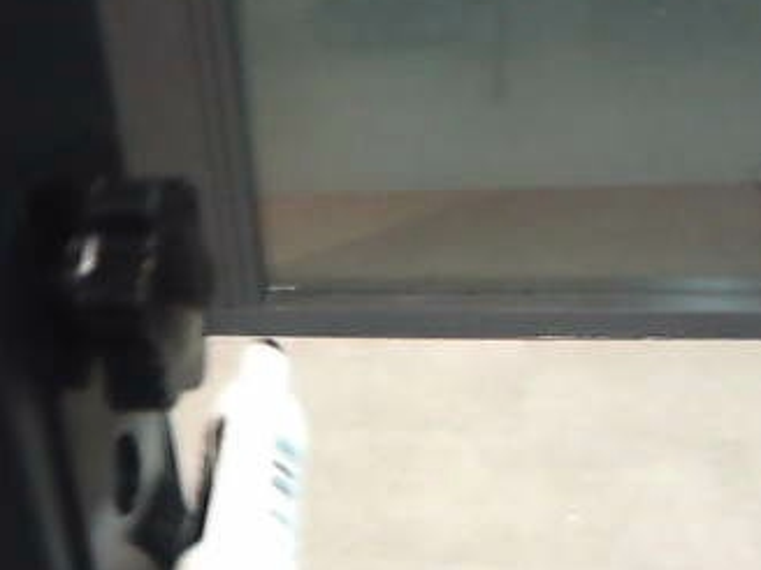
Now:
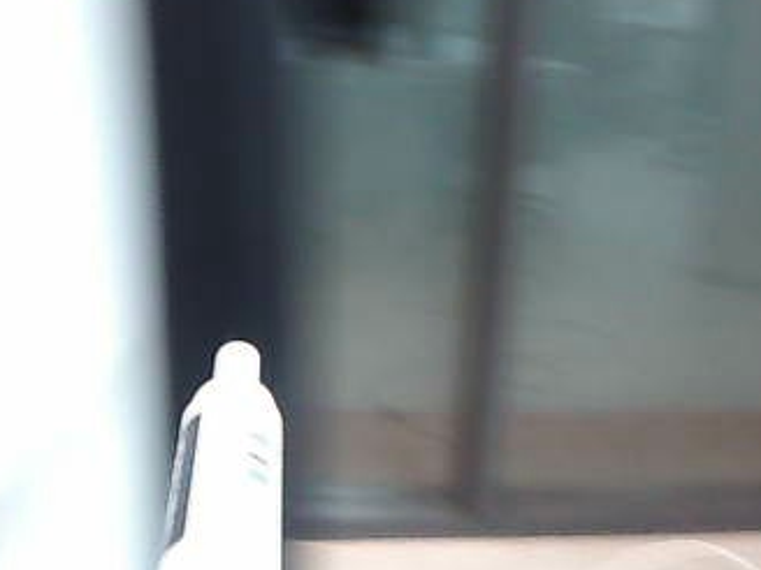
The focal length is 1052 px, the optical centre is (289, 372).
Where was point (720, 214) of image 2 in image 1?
out of view
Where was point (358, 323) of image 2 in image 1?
[733, 70]
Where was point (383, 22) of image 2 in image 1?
out of view
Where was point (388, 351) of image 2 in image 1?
out of view
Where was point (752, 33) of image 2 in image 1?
out of view
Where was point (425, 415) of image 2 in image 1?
out of view
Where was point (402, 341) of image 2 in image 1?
out of view
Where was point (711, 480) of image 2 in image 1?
out of view
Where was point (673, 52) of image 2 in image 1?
out of view
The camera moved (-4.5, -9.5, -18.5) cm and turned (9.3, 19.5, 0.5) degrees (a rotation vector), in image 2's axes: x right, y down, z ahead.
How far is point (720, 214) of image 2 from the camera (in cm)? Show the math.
Same point in image 1: out of view, so can't triangulate
Depth by eye ≈ 212.3 cm
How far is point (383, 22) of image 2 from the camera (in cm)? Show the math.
Same point in image 1: out of view, so can't triangulate
Depth by eye ≈ 185.4 cm
